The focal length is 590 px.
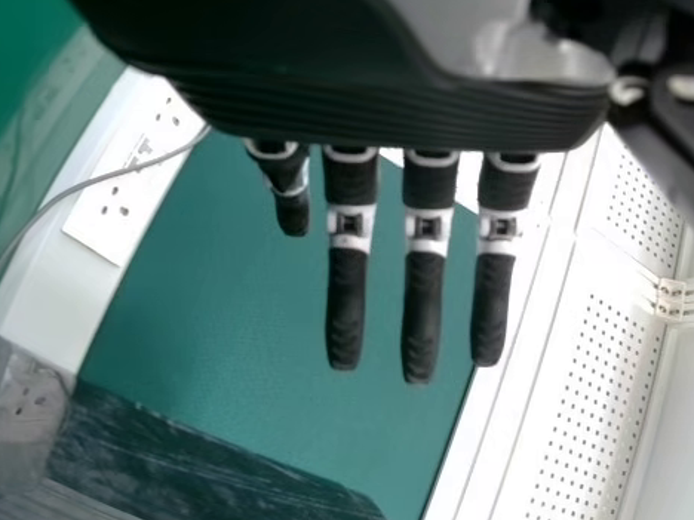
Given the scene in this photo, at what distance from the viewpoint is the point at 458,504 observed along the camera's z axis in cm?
60.5

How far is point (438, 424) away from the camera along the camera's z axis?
2.100ft

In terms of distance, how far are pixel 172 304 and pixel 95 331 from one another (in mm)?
77

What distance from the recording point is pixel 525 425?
0.63 m

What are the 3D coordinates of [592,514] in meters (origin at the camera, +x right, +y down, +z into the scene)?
(0.300, 0.317, 0.646)

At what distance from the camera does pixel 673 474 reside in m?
0.61

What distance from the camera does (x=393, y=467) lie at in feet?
2.02

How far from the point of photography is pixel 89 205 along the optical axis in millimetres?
468

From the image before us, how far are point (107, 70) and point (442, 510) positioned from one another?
1.816ft

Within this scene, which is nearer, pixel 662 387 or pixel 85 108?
pixel 85 108

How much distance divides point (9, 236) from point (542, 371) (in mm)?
559

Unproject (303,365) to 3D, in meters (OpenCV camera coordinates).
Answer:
(-0.045, 0.106, 0.590)

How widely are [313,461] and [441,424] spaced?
0.15 metres

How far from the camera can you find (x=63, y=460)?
0.544 feet

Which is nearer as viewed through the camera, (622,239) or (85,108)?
(85,108)

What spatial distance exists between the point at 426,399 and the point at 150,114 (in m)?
0.41

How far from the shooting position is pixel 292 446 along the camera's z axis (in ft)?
1.90

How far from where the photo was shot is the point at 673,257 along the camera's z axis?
737 millimetres

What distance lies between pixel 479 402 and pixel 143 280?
0.38m

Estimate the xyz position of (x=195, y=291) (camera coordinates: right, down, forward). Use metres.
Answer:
(-0.145, 0.029, 0.552)
